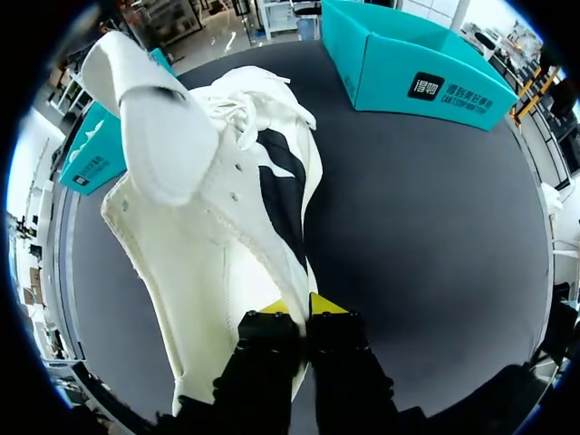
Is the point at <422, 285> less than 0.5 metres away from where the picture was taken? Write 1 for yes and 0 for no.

1

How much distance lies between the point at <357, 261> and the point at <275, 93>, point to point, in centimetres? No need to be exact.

19 centimetres

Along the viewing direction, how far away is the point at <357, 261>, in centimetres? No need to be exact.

21 centimetres

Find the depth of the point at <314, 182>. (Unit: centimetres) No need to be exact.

17 centimetres

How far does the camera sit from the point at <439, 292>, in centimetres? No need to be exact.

19 centimetres

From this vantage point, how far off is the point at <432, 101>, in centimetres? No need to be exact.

22 centimetres

